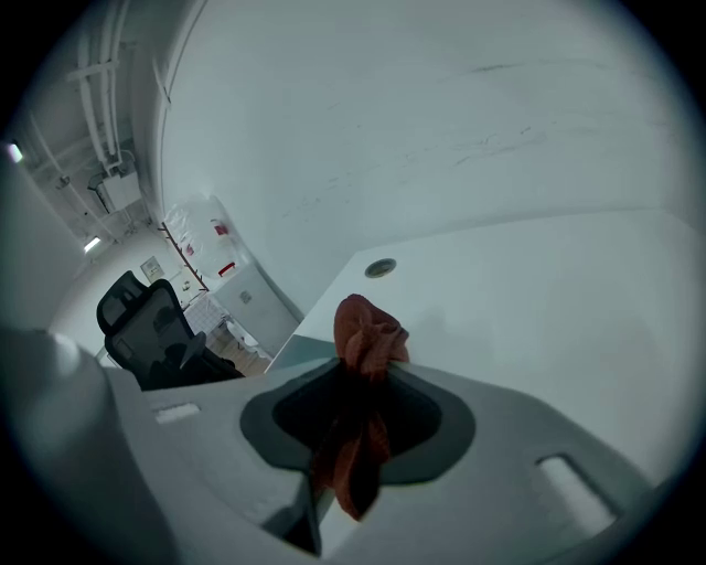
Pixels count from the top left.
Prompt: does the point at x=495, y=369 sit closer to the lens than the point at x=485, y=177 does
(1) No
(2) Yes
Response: 2

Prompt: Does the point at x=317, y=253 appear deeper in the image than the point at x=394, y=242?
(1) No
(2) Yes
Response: 2

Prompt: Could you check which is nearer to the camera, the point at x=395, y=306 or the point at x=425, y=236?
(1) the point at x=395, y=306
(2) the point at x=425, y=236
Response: 1

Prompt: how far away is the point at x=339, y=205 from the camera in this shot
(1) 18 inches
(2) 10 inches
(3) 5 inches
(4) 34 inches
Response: 1

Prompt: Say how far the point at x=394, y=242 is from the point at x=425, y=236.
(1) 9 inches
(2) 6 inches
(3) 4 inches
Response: 3

